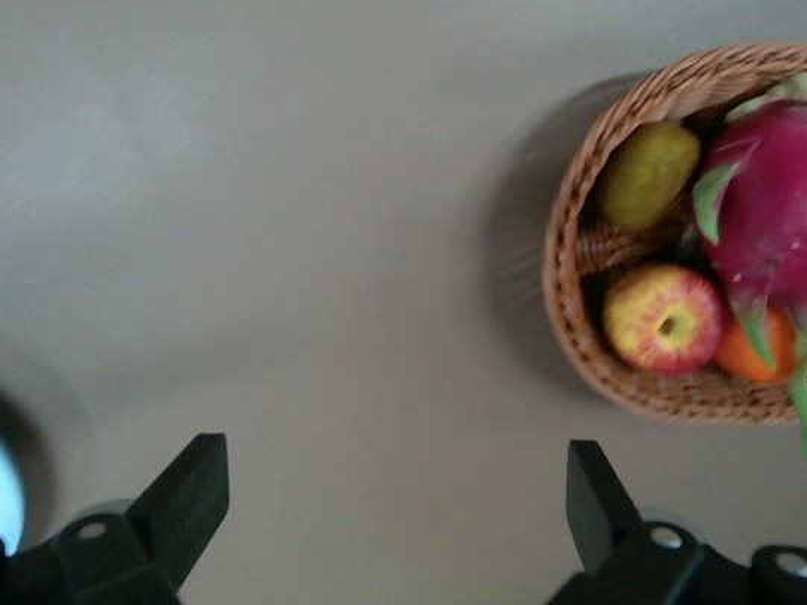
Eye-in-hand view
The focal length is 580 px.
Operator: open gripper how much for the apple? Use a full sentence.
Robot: The breadth of the apple is about 2.8 inches.
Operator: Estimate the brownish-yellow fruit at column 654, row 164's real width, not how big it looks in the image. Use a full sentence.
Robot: The width across the brownish-yellow fruit at column 654, row 164 works out to 1.7 inches.
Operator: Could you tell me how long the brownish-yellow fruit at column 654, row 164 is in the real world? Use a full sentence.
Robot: The real-world length of the brownish-yellow fruit at column 654, row 164 comes to approximately 2.7 inches.
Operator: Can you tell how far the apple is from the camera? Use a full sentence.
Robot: From where the picture was taken, the apple is about 13.7 inches away.
